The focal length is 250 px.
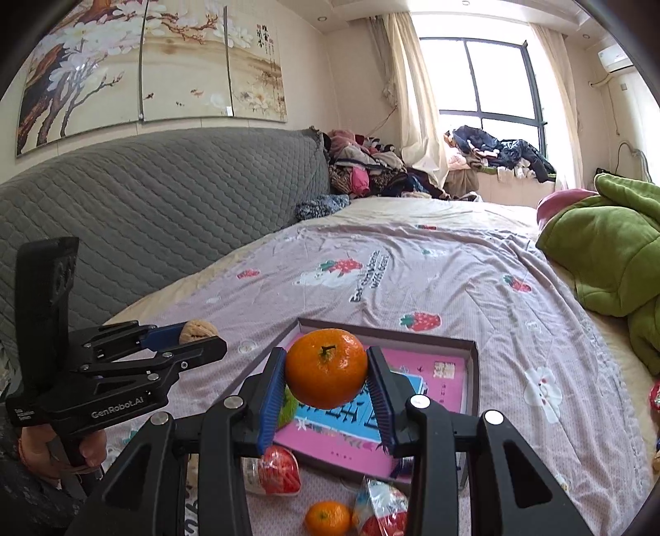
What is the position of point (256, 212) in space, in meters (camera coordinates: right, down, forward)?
(-0.338, -0.360, 1.137)

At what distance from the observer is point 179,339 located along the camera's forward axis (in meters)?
0.173

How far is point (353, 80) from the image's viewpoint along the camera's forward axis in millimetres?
2089

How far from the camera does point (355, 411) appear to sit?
283 mm

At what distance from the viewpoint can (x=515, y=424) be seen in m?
0.206

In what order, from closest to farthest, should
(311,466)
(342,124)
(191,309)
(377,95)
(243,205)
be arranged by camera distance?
(311,466)
(191,309)
(243,205)
(377,95)
(342,124)

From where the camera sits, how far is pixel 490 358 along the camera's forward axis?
31.4 centimetres

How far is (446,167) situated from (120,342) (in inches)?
103.43

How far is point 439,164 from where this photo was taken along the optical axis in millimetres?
2031

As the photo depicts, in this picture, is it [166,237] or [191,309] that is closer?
[191,309]

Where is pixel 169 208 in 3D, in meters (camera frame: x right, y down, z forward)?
(-0.561, -0.284, 0.737)

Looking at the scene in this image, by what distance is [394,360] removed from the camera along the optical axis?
1.166 ft

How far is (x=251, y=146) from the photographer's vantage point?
110.8cm

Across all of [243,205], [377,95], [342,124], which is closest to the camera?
[243,205]

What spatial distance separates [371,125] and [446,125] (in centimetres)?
101.1

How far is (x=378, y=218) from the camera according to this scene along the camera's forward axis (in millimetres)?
1132

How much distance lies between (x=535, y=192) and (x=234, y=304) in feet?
9.604

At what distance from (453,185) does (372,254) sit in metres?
2.090

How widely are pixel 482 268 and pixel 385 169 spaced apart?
1.573 metres

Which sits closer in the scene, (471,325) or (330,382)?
(330,382)

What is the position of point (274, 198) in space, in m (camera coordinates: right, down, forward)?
(-0.278, -0.467, 1.242)

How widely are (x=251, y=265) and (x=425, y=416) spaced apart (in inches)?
29.35

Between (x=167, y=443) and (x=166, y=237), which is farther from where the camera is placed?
(x=166, y=237)
